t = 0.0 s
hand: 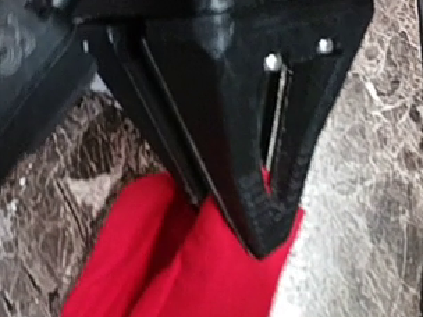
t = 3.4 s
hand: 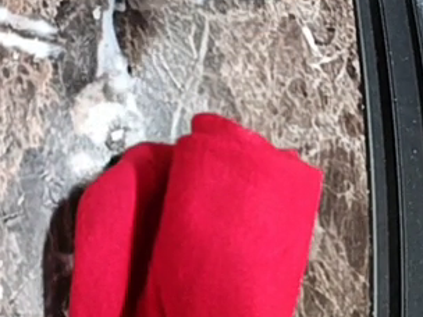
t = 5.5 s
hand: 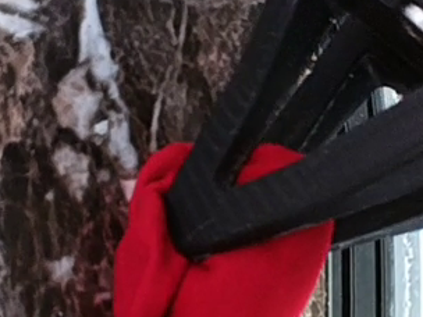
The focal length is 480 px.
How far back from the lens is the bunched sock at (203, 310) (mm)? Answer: 84 millimeters
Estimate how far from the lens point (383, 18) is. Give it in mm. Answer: 83 millimeters
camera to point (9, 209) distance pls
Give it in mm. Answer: 82 millimeters
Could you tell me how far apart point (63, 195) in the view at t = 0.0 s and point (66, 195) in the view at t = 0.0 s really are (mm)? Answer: 1 millimeter
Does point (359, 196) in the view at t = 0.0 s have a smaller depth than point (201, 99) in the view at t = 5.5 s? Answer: no
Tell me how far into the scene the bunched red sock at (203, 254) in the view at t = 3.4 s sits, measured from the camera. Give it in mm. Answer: 88 millimeters
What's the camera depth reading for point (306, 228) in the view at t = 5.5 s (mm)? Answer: 89 millimeters
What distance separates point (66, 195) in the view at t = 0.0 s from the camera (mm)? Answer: 154 millimeters
